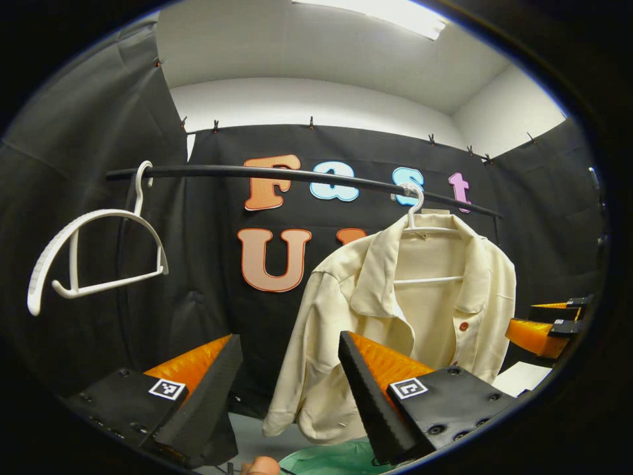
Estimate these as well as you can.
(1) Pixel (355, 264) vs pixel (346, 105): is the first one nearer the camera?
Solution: Yep
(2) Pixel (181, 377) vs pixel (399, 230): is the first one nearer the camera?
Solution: Yep
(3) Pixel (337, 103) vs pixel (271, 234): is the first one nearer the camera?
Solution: Nope
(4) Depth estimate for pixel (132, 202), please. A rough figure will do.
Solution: Depth: 0.21 meters.
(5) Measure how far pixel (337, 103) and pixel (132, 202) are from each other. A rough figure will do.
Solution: Just about 1.81 meters.
